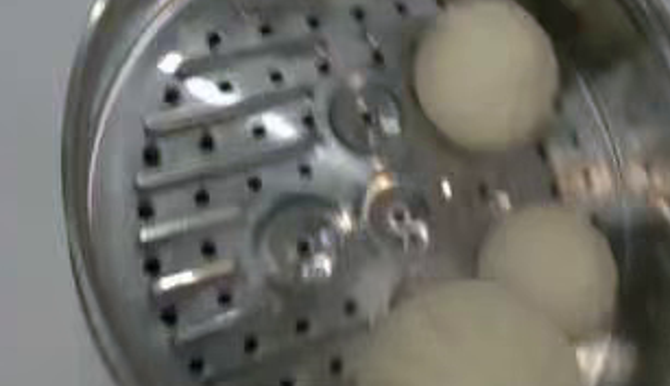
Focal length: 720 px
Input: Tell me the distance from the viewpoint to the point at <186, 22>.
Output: around 34.4 centimeters
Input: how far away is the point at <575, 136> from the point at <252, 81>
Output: around 17.8 centimeters
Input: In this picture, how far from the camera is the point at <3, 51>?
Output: around 47.7 centimeters
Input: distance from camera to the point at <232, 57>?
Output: around 35.0 centimeters
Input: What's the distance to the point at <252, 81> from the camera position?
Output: around 35.0 centimeters
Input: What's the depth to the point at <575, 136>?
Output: around 39.4 centimeters
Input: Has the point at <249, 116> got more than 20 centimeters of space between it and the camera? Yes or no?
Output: yes
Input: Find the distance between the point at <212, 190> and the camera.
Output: around 33.4 centimeters
